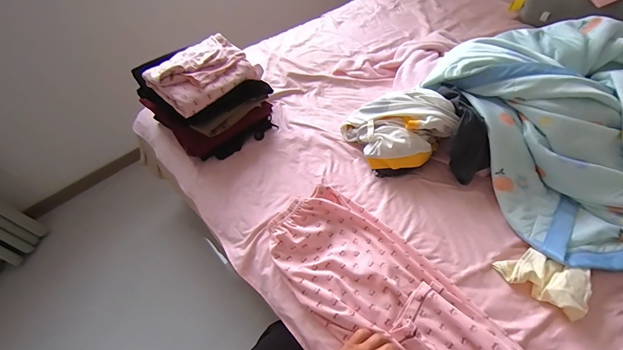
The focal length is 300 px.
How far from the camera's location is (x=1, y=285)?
3.847 ft

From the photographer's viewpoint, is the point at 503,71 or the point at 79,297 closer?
the point at 503,71

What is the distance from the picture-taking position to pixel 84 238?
131.1 centimetres

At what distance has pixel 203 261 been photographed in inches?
66.83

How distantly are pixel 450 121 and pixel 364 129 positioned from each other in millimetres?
193

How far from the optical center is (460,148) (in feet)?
2.08

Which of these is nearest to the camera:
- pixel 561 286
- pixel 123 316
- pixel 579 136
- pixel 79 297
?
pixel 561 286

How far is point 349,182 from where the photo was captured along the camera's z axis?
28.60 inches

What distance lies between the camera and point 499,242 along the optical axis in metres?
0.60

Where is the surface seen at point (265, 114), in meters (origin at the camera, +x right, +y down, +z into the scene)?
(-0.126, -0.168, 0.838)

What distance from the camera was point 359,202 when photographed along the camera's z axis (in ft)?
2.25

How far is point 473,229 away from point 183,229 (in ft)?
4.29

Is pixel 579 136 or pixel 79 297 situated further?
pixel 79 297

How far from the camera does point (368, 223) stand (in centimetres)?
62.9

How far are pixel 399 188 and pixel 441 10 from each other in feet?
3.04

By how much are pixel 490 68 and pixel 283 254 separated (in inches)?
23.71

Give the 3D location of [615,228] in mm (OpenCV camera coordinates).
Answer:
(586, 103, 586)

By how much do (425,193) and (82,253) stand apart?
1.43m

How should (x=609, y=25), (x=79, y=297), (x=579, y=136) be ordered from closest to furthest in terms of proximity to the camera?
(x=579, y=136) → (x=609, y=25) → (x=79, y=297)

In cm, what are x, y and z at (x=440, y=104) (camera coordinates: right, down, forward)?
(28.1, -15.4, 66.5)

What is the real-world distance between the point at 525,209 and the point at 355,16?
96.8 centimetres

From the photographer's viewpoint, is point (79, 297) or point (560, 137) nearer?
point (560, 137)

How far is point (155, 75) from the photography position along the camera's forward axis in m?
0.71
